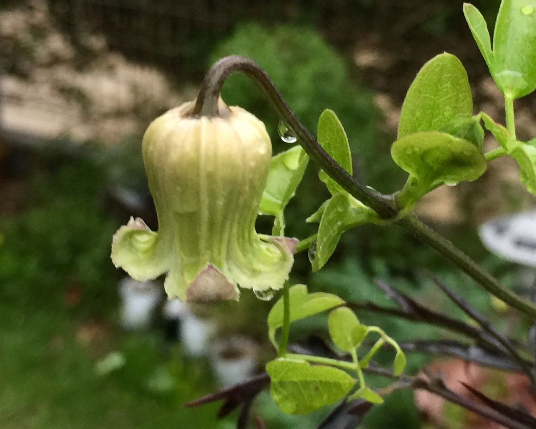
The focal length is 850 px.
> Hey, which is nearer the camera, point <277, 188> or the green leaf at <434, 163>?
the green leaf at <434, 163>
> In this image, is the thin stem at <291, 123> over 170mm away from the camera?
no
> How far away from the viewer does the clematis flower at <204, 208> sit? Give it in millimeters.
114mm
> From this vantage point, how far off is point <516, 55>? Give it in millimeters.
110mm
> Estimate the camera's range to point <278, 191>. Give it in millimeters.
129mm
